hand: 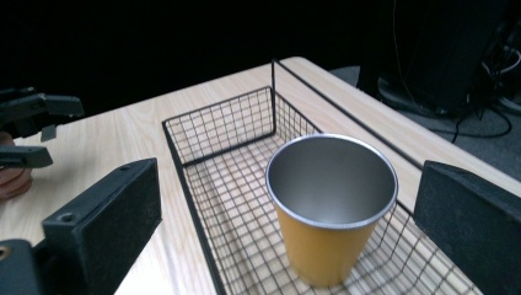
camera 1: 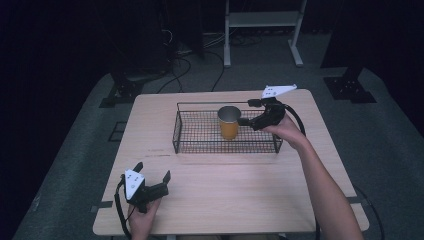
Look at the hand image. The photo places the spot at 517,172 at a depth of 1.122 m.
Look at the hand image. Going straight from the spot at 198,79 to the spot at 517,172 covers 1.389 m.
